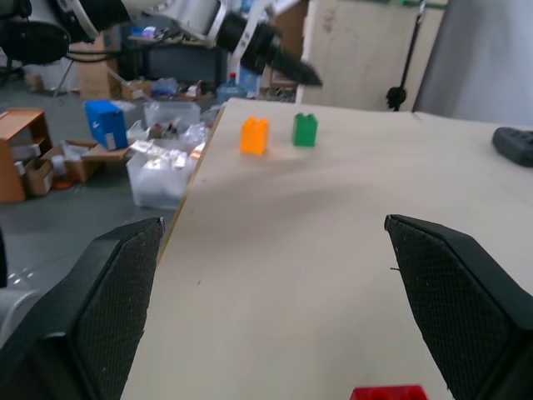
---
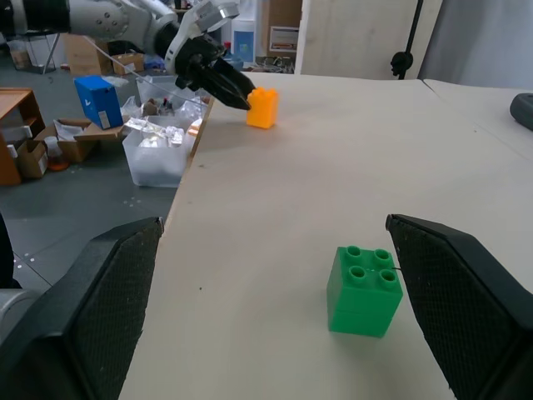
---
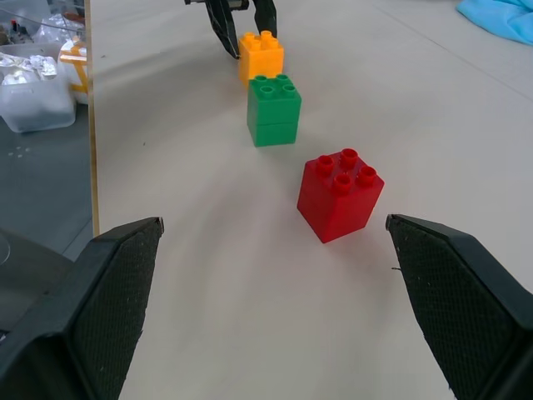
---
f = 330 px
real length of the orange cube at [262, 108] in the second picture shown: 2 inches
